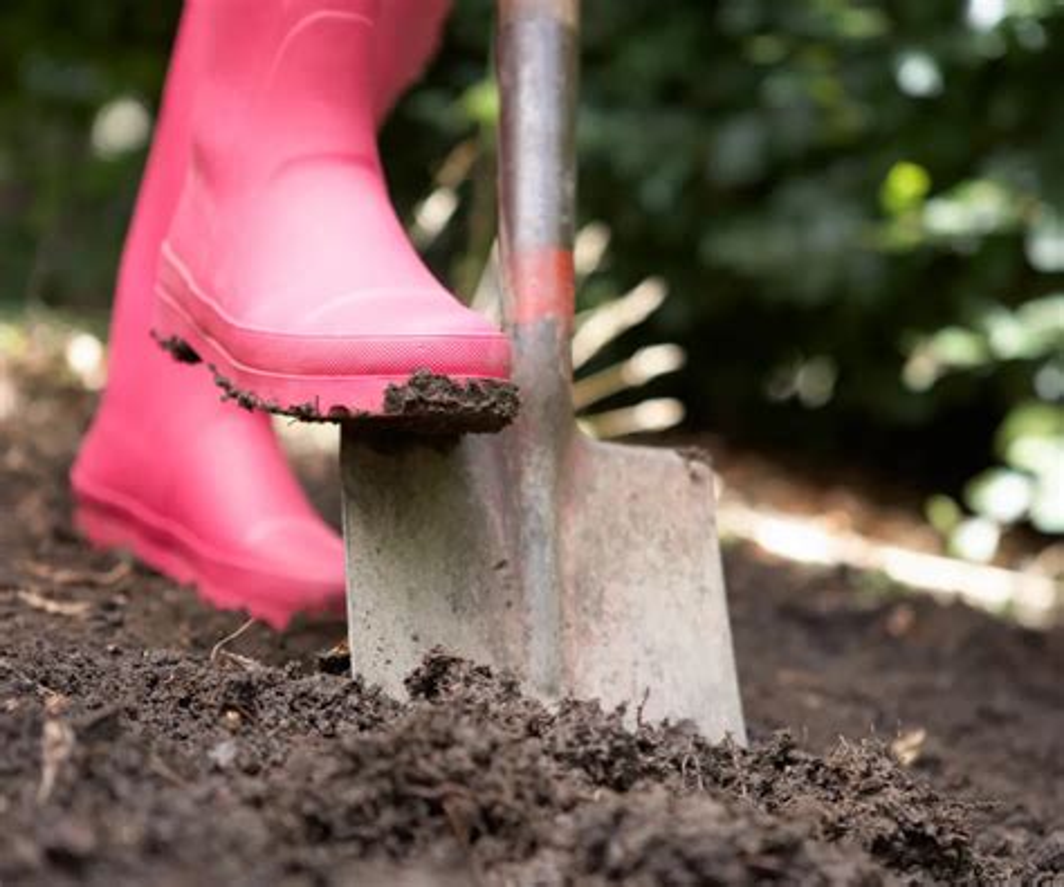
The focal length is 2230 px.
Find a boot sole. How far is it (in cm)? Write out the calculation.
Location: (337, 394)
Edge pixels: (153, 335), (503, 425)
Size in pixels = √((503 - 153)² + (425 - 335)²) = 361 px
Actual size ≈ 17.0 cm
Distance from the camera = focal length × actual size / size in pixels = 2230 × 17.0 / 361 = 105.0 cm
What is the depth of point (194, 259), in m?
1.207
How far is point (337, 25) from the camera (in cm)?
118.7
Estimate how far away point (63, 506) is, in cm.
150.1
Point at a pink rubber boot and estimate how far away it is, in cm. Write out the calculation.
Location: (189, 436)
Edge pixels: (194, 1), (230, 607)
Size in pixels = √((230 - 194)² + (607 - 1)²) = 607 px
Actual size ≈ 36.0 cm
Distance from the camera = focal length × actual size / size in pixels = 2230 × 36.0 / 607 = 132.3 cm
